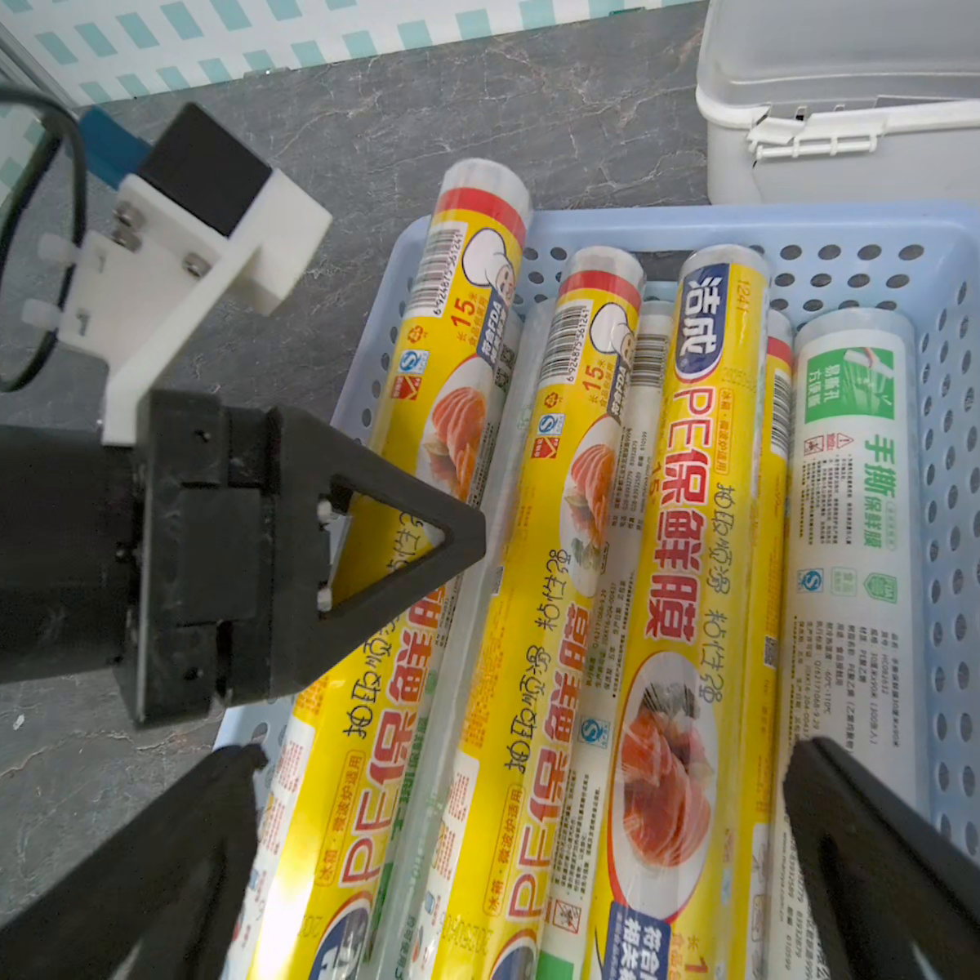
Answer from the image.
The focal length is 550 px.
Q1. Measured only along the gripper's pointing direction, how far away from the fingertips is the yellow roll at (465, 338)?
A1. 14.6 cm

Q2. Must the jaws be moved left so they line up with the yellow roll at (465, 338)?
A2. yes

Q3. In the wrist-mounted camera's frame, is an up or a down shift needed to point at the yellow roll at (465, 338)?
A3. up

